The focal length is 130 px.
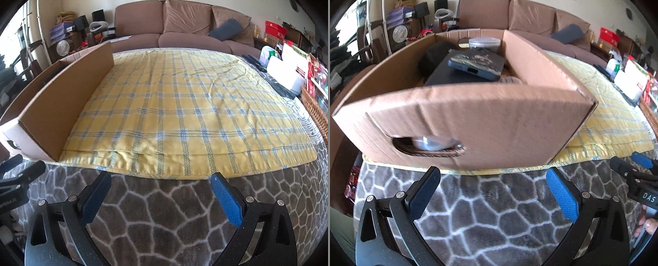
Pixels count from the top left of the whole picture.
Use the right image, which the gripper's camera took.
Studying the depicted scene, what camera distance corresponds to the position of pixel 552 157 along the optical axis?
112 millimetres

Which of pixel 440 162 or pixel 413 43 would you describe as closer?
pixel 440 162

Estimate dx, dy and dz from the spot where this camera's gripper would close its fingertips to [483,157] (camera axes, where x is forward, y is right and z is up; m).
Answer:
(-0.032, -0.007, 0.015)

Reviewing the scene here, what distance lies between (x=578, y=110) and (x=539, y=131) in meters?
0.028

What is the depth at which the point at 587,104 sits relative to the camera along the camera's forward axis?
0.058 metres

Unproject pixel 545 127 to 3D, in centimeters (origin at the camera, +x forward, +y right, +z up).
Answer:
(7.3, 3.2, 0.3)

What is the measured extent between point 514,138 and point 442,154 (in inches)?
2.30

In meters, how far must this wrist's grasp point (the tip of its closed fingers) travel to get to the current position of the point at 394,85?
0.193

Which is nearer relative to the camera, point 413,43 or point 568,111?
point 568,111

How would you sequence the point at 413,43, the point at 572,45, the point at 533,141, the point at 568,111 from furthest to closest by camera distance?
the point at 572,45 > the point at 413,43 > the point at 533,141 > the point at 568,111

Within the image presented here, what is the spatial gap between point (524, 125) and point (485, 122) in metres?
0.022

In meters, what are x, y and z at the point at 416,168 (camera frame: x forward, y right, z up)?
(0.115, -0.083, -0.040)

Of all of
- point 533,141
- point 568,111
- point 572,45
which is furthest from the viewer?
point 572,45

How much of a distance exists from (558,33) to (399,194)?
169.6 cm

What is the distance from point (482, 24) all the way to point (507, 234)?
163.1 centimetres

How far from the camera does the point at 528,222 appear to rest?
0.089 m

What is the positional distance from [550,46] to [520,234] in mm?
1187

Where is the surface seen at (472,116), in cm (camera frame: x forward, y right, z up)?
(6.1, -1.0, 0.8)

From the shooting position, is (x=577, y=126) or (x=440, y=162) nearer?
(x=577, y=126)

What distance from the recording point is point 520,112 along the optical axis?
62mm

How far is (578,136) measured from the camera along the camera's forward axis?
15.1 cm

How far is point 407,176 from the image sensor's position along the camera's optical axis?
108 millimetres

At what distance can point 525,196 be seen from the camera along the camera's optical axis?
0.105 meters

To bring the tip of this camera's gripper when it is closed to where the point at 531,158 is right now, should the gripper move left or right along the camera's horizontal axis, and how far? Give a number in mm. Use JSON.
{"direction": "right", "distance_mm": 34}

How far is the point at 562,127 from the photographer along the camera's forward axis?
7.5 cm

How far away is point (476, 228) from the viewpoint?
0.085m

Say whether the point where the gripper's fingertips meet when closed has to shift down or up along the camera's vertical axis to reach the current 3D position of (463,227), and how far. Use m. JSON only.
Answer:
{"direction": "down", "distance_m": 0.047}
